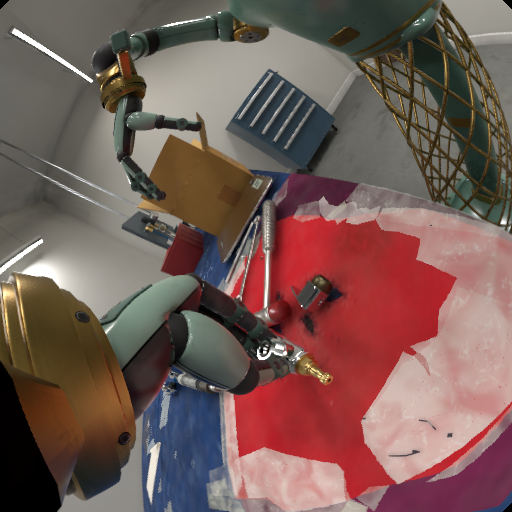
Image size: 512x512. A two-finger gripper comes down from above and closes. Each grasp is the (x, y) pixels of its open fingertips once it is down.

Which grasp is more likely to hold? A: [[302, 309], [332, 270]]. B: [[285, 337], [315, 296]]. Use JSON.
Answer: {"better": "A", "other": "finger_hits_object"}

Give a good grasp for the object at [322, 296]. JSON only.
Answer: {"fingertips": [[300, 309], [331, 266]]}

